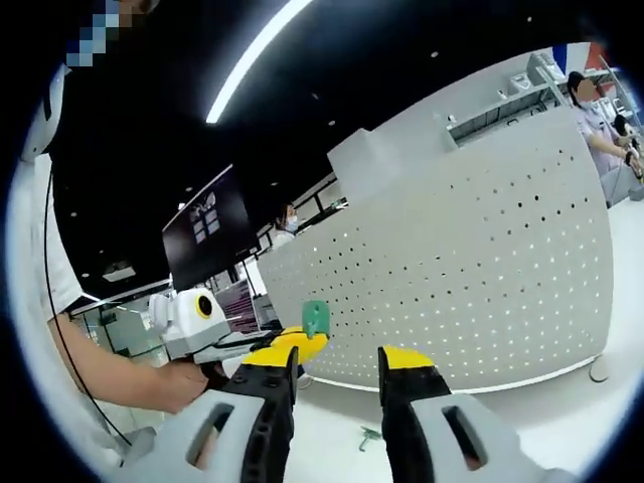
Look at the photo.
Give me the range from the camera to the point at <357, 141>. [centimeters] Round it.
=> Roughly 279 cm
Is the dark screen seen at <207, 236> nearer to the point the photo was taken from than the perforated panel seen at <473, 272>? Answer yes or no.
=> No
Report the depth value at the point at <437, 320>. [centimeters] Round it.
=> Roughly 27 cm
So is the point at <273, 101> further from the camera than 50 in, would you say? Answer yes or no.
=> Yes
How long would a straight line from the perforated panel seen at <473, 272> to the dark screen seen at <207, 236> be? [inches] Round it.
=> Roughly 34 in
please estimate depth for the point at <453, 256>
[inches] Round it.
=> Roughly 10 in
